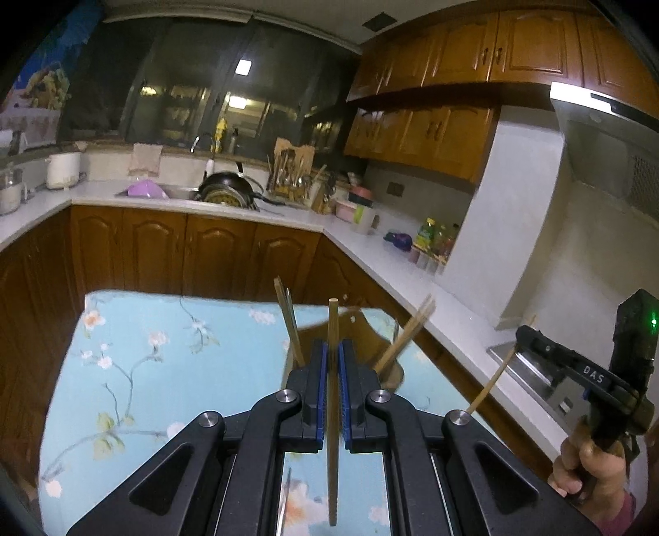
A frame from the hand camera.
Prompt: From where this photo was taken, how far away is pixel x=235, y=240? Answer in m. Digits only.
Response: 1.196

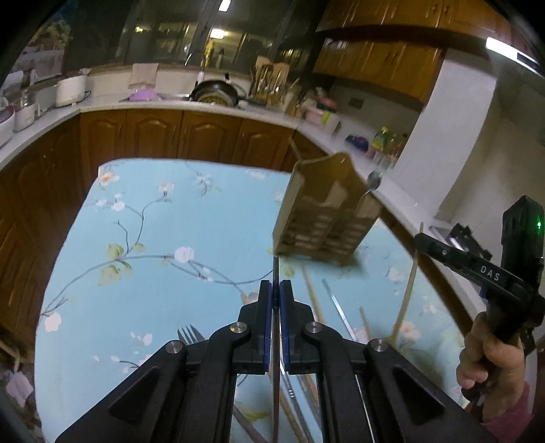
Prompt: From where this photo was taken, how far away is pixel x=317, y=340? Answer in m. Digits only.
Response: 0.068

